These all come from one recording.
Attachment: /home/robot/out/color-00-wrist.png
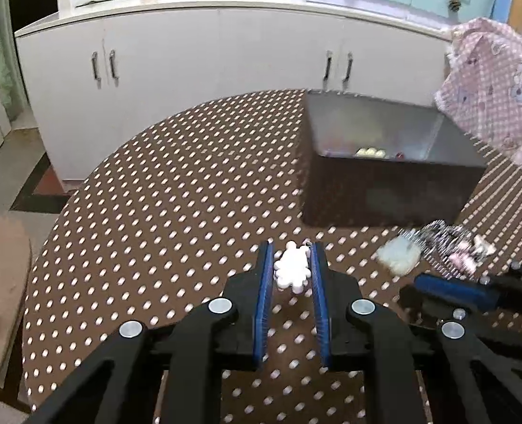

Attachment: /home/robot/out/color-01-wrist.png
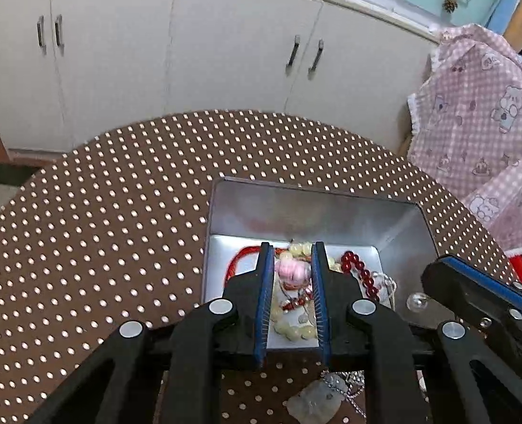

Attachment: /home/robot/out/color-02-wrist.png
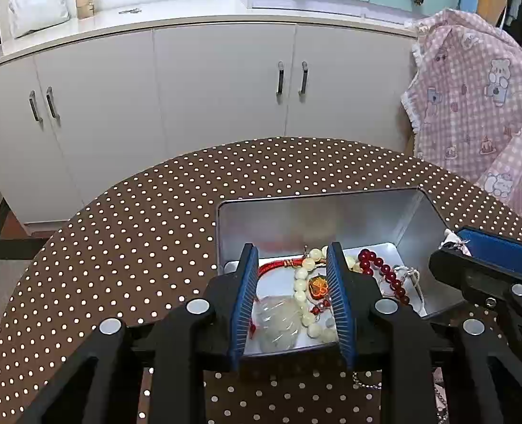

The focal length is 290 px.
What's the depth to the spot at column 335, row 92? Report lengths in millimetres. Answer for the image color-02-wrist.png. It's 815 millimeters away.
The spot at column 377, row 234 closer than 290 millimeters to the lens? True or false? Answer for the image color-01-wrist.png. true
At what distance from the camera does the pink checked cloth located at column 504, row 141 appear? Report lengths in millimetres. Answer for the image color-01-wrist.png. That's 538 millimeters.
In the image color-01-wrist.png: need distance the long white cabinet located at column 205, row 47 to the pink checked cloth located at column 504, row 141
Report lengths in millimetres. Roughly 821 millimeters in a straight line.
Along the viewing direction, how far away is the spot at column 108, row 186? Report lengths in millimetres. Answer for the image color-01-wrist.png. Estimated at 215 millimeters.
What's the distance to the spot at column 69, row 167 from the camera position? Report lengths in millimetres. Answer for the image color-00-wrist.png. Around 1044 millimeters.
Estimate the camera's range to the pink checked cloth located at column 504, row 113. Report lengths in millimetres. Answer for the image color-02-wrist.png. Its depth is about 517 millimeters.
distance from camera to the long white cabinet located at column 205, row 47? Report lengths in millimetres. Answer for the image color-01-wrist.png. Around 677 millimeters.
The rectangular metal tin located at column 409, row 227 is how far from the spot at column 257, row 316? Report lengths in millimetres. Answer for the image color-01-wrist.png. Somewhere around 154 millimeters.
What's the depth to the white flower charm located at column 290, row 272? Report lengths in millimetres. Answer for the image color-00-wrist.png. Roughly 127 millimeters from the viewpoint.
